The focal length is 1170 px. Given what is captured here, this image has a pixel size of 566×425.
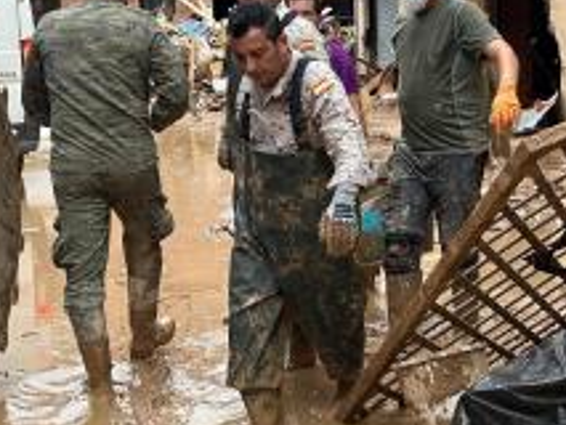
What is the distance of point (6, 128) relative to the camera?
4712 millimetres

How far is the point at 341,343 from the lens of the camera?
4196mm

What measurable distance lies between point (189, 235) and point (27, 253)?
1.15 metres

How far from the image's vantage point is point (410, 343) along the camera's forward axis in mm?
3887

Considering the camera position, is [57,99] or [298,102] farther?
[57,99]

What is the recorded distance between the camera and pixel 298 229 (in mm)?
4012

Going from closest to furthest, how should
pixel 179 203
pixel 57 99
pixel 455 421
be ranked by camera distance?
pixel 455 421
pixel 57 99
pixel 179 203

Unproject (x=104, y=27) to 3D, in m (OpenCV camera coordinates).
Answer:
(-0.69, -0.73, 4.64)

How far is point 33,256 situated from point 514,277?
198 inches

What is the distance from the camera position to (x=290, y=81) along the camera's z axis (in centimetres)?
395

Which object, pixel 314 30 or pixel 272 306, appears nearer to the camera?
pixel 272 306

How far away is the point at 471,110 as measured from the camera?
4.67 meters

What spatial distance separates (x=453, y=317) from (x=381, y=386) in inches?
21.5

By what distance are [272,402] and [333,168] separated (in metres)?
0.84

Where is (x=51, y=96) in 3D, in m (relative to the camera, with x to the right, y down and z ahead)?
(-0.91, -0.46, 4.71)

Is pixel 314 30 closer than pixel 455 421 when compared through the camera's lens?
No

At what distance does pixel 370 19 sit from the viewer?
26095mm

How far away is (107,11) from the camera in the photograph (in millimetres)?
4686

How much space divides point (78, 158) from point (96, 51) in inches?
16.6

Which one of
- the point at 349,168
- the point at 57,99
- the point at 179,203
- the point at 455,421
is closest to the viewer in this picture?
the point at 455,421

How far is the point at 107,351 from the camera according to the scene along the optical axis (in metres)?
4.82

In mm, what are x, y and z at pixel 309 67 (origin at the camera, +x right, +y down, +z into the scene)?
(92, -490, 3947)

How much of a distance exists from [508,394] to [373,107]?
1531cm
